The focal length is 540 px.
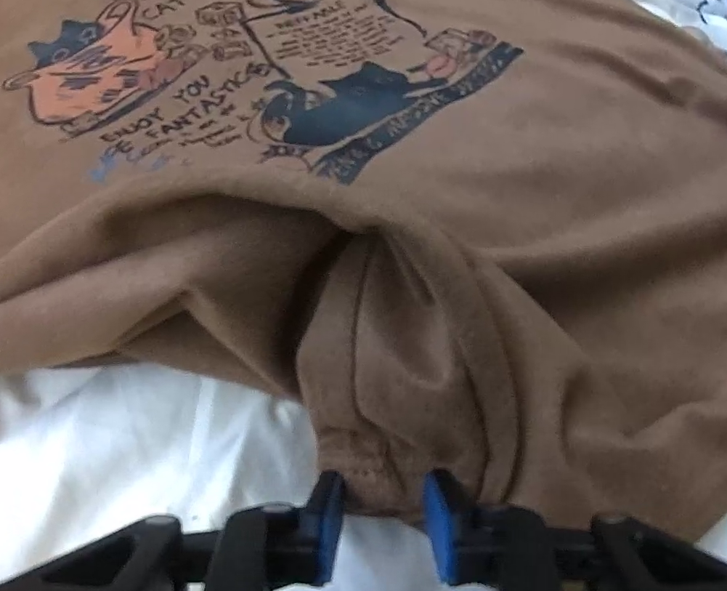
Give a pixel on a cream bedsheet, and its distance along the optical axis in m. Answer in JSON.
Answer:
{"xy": [111, 448], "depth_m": 0.152}

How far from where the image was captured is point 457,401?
14.3 cm

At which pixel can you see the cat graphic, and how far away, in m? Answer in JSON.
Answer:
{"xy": [256, 62], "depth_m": 0.243}

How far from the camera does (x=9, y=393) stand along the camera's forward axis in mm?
158

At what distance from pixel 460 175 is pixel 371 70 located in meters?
0.078

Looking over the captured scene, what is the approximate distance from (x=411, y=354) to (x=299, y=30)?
19.9 cm

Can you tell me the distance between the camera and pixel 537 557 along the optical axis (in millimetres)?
75

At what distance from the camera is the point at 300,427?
16.2cm

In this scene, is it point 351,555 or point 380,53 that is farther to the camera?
point 380,53

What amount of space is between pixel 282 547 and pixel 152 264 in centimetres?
8.9

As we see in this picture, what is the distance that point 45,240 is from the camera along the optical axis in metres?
0.149

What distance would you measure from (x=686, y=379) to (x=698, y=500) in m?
0.047

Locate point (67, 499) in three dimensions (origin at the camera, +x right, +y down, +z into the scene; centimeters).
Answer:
(-9.4, 6.1, 14.2)

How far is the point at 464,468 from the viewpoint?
5.73 inches

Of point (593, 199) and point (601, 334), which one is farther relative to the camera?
point (593, 199)

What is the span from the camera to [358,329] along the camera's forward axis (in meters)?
0.150

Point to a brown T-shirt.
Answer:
[460, 222]

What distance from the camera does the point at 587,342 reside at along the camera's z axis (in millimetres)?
183

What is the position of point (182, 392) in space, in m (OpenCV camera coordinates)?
(-0.058, 0.030, 0.164)

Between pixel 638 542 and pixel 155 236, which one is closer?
pixel 638 542
